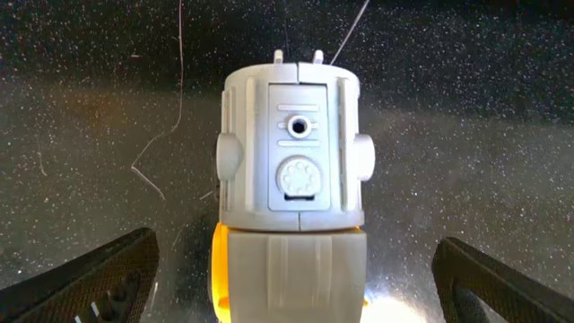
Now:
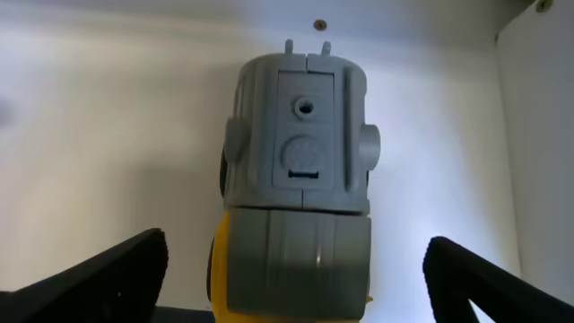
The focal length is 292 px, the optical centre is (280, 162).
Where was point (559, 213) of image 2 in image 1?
out of view
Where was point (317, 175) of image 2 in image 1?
moved
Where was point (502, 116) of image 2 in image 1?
out of view
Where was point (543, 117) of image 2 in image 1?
out of view
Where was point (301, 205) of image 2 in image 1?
moved
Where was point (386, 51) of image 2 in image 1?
out of view
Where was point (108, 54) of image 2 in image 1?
out of view
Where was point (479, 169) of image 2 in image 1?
out of view
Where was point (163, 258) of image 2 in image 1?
on the gripper
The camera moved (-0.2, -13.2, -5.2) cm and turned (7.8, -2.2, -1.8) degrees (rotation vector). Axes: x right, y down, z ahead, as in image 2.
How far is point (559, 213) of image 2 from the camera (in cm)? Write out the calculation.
Same point in image 1: out of view, so can't triangulate
Depth ~ 12.9 cm
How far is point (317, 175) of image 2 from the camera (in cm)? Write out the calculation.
Same point in image 1: it moved, so can't triangulate
Depth ~ 7.9 cm
